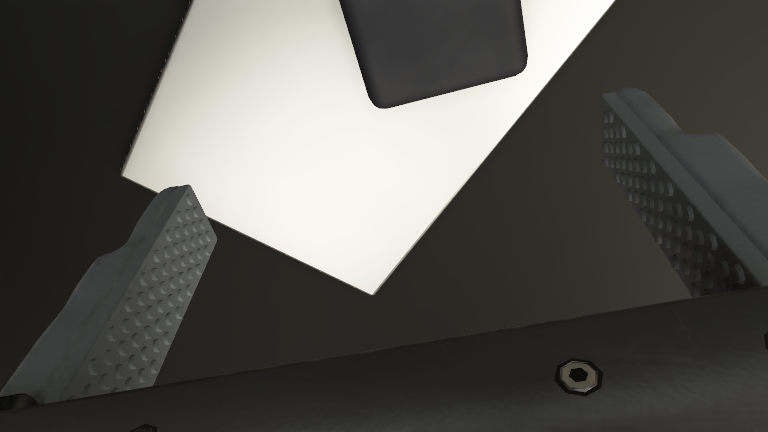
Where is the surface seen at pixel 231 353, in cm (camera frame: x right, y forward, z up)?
(-11.9, 43.4, -10.8)

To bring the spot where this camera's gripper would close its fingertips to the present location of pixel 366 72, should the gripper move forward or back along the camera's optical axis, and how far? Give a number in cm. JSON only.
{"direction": "forward", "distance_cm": 11.3}

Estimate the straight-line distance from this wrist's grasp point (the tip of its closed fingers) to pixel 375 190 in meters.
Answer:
0.18

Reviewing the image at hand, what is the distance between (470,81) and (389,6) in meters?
0.05

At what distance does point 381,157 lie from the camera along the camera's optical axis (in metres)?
0.32

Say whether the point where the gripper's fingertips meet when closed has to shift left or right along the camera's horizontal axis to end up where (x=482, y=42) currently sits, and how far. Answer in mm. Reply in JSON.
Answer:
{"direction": "right", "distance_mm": 43}

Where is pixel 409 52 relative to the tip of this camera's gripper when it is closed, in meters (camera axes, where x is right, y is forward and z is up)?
(0.010, 0.106, 0.064)

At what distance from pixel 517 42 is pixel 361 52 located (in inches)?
2.85

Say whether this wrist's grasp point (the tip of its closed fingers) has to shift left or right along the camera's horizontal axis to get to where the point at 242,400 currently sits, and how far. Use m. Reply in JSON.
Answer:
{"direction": "left", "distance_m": 0.019}

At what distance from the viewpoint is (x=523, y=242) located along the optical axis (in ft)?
1.22

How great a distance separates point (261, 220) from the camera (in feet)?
1.14

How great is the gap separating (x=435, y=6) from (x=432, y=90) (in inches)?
1.54

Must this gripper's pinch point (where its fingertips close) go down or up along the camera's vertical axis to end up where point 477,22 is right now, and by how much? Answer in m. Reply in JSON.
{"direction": "up", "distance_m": 0.075}

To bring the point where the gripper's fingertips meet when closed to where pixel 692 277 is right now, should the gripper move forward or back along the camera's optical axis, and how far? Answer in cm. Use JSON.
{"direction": "back", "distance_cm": 5.2}

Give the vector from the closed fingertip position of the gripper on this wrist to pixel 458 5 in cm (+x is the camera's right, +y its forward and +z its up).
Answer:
(3.1, 9.4, 8.2)

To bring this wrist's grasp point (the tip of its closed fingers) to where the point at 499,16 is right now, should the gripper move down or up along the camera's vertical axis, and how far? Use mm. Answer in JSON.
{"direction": "up", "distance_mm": 78}

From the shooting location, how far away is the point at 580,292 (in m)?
0.40

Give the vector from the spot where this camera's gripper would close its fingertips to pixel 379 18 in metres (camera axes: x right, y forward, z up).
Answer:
(-0.004, 0.098, 0.077)

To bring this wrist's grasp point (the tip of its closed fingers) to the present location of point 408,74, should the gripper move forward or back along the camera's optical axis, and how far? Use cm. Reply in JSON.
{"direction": "forward", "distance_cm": 11.2}

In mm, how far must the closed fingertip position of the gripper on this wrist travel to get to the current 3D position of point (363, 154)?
171
